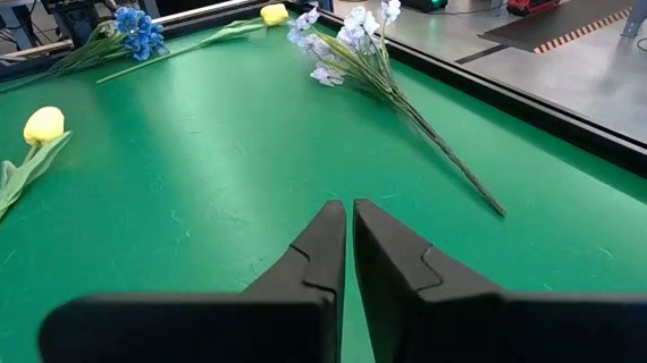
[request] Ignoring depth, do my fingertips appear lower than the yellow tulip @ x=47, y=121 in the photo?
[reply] Yes.
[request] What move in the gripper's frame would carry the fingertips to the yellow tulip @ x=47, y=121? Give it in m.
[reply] 0.282 metres left / 0.044 metres down / 0.272 metres forward.
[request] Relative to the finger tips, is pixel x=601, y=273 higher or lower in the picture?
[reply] Lower.
